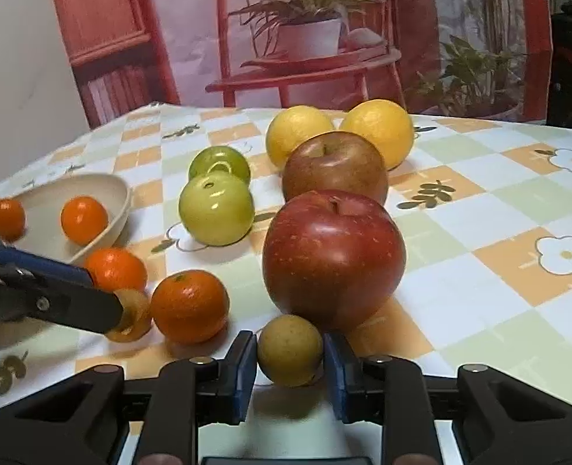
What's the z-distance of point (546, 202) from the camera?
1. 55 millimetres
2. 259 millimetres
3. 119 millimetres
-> 2. 259 millimetres
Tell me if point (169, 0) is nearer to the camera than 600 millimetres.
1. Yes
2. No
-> 2. No
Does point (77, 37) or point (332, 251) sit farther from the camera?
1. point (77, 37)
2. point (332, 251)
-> 1. point (77, 37)
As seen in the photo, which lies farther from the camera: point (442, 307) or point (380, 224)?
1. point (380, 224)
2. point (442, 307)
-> 2. point (442, 307)
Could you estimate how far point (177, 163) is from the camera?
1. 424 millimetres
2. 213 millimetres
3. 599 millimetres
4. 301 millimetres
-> 1. 424 millimetres
